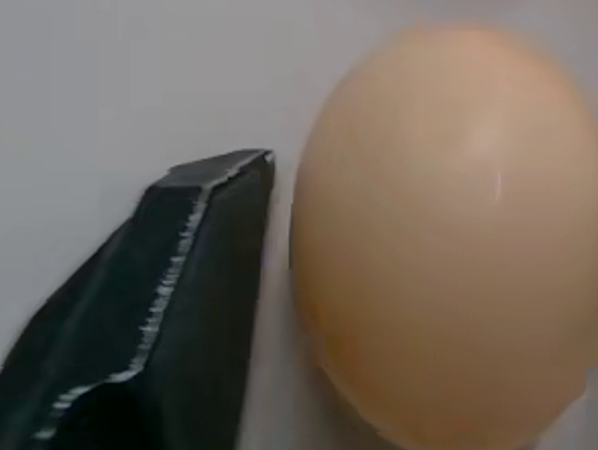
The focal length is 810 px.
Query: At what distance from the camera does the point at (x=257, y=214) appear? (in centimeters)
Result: approximately 9 cm
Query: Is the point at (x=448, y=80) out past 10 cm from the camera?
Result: no
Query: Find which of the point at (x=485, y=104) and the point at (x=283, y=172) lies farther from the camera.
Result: the point at (x=283, y=172)
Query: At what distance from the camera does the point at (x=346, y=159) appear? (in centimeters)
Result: approximately 8 cm
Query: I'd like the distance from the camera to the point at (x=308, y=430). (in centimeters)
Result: approximately 10 cm
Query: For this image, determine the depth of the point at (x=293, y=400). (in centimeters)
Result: approximately 10 cm
